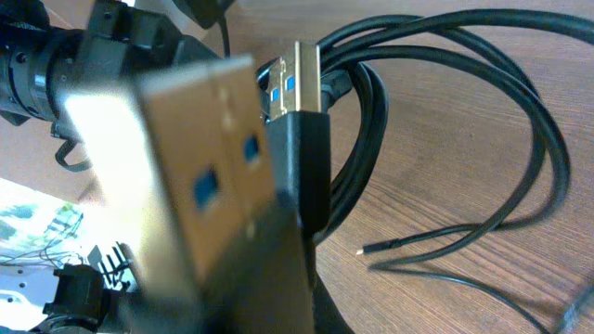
The spot at (510,271) is it farther from camera than the spot at (343,249)?

no

Determine whether the spot at (21,224) is positioned at a distance of less than 1000 millimetres from the camera.

no

Compute the depth of the spot at (574,73) in camera coordinates. No need to be exact. Write numbers in words.

three hundred fifty-five millimetres

camera to the spot at (45,68) distance pls
No need to be exact. Write numbers in words.

one hundred fifty-one millimetres

